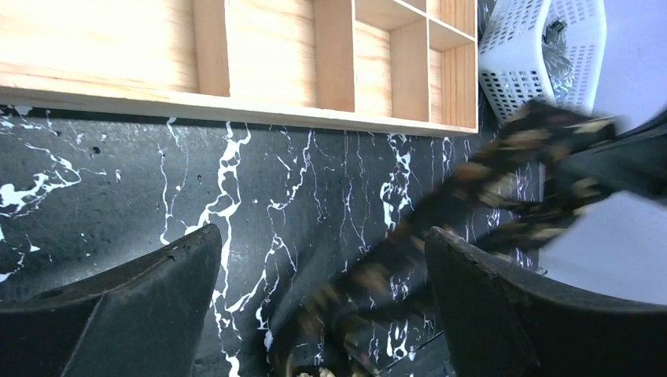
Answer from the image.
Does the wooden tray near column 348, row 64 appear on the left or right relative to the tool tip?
Right
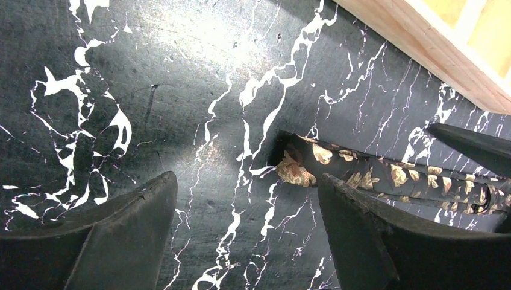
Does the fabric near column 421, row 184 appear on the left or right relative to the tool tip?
Right
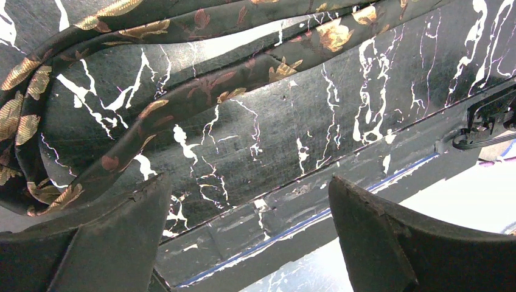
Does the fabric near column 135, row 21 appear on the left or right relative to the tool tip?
Left
